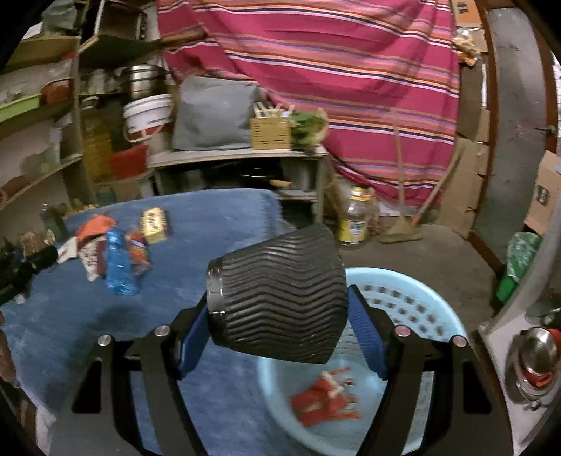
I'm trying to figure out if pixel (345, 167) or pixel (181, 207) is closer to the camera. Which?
pixel (181, 207)
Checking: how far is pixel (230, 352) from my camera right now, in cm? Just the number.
18.7
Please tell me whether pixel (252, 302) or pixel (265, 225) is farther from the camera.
pixel (265, 225)
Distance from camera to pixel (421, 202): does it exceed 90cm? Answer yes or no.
yes
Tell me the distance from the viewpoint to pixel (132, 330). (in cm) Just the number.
19.7
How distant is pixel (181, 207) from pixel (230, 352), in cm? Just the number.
38.6
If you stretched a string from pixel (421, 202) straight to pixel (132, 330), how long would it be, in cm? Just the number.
158.0
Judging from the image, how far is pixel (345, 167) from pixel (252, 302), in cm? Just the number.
123.6
